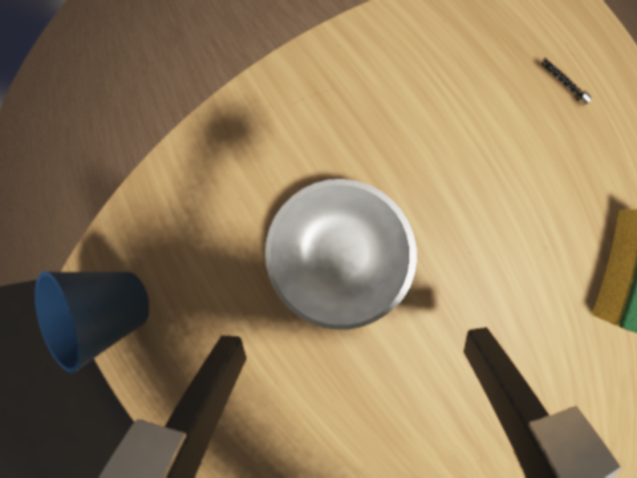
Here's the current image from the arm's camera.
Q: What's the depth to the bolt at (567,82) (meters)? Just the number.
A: 0.125
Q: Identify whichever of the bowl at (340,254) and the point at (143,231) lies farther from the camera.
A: point at (143,231)
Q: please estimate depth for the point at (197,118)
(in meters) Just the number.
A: 0.186
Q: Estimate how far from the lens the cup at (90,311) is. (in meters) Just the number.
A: 0.136
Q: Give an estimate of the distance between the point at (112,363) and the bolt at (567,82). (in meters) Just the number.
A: 0.474
